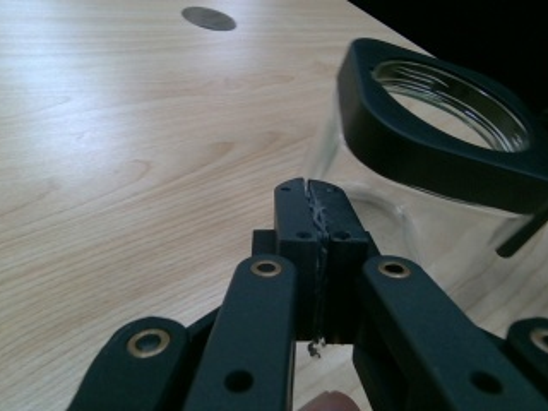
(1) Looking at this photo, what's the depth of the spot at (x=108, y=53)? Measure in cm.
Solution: 24.5 cm
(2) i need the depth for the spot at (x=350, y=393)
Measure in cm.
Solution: 13.0 cm
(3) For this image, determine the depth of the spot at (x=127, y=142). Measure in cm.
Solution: 19.0 cm
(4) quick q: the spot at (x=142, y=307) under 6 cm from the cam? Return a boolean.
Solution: false
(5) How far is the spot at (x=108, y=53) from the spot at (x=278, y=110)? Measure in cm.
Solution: 11.9 cm
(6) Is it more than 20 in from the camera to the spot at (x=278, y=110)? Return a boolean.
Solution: false
